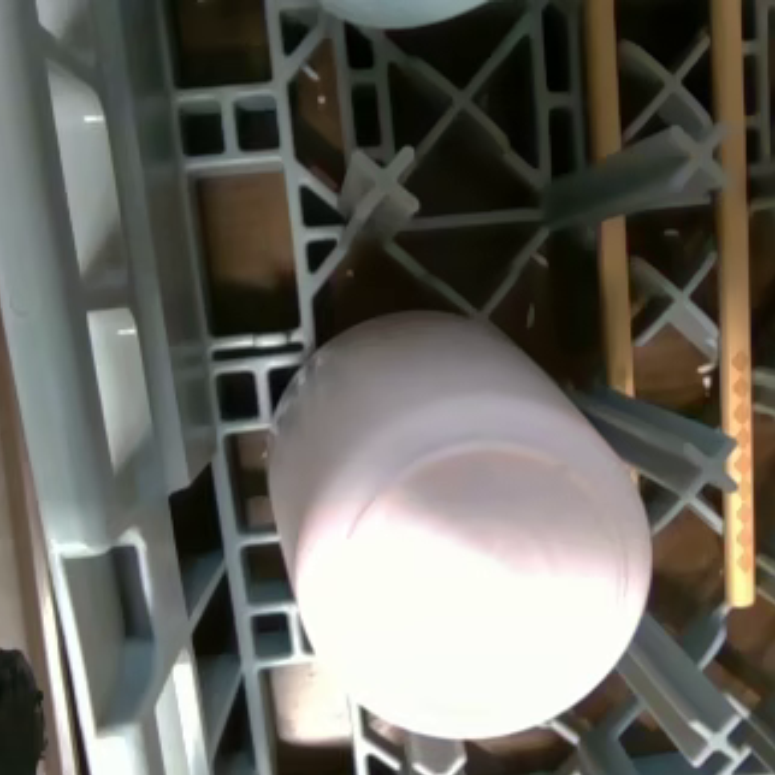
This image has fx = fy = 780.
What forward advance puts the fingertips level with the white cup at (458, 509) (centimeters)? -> 3.0 centimeters.
